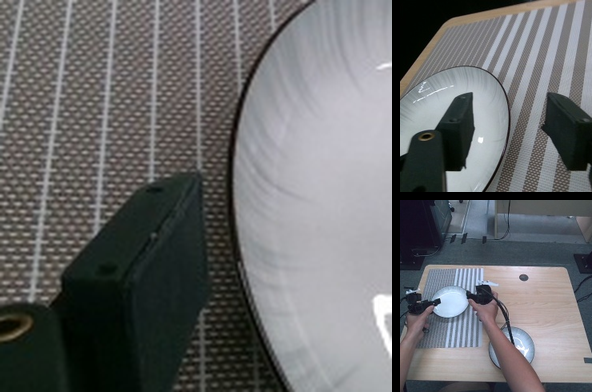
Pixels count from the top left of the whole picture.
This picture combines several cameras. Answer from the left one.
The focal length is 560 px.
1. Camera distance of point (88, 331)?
Looks like 7.1 cm.
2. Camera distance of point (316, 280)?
Looks like 14.5 cm.
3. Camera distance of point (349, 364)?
Looks like 13.7 cm.
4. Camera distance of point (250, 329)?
Looks like 14.0 cm.
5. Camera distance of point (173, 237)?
Looks like 8.2 cm.
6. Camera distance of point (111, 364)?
Looks like 7.2 cm.
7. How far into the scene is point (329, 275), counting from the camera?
The depth is 14.8 cm.
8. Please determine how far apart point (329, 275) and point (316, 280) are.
approx 0.5 cm
